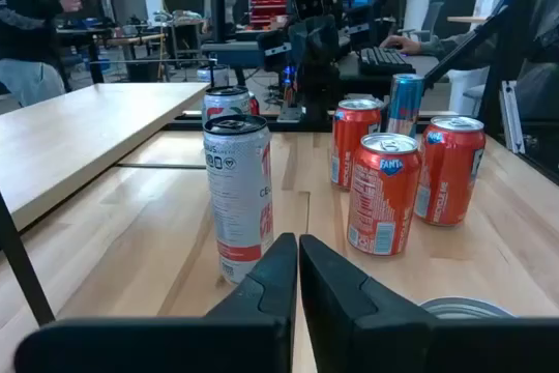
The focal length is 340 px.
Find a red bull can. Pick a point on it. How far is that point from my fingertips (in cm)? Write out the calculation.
Where the fingertips would meet: at (298, 248), depth ≈ 11.0 cm
Red bull can: at (407, 82), depth ≈ 55.9 cm
Ahead = object depth - fingertip depth = 55.9 - 11.0 = 44.9 cm
Right of the fingertips ≈ 22.5 cm
Down from the fingertips ≈ -19.9 cm
Total distance = sqrt(ahead^2 + right^2 + down^2) = sqrt(44.9^2 + 22.5^2 + (-19.9)^2) = 54.0 cm
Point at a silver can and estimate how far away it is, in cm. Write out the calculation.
Location: (226, 98)
Edge pixels: (203, 107), (249, 97)
Size in pixels = sqrt((249 - 203)^2 + (107 - 97)^2) = 47 px
Actual size ≈ 5.7 cm
Distance = focal length * actual size / size in pixels = 340 * 5.7 / 47 = 41.2 cm
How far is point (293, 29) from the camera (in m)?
0.533
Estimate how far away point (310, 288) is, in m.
0.087
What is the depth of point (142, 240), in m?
0.406
